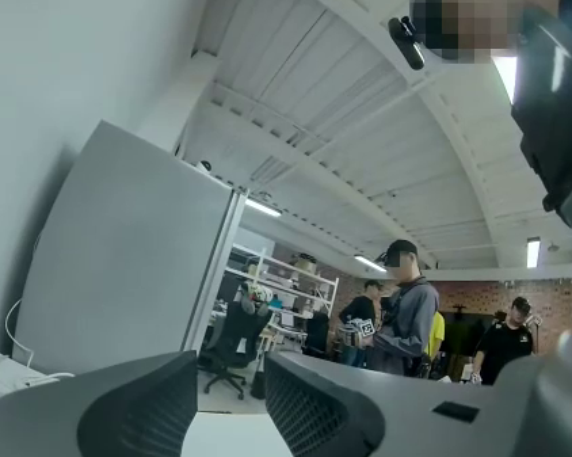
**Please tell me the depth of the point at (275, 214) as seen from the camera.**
Roughly 335.4 cm from the viewpoint.

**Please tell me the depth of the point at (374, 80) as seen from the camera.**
Roughly 155.4 cm from the viewpoint.

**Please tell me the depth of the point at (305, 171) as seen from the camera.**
Roughly 260.5 cm from the viewpoint.

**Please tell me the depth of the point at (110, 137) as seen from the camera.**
Roughly 44.2 cm from the viewpoint.

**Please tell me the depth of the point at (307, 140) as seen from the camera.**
Roughly 237.4 cm from the viewpoint.

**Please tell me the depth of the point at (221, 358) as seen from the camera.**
Roughly 183.8 cm from the viewpoint.

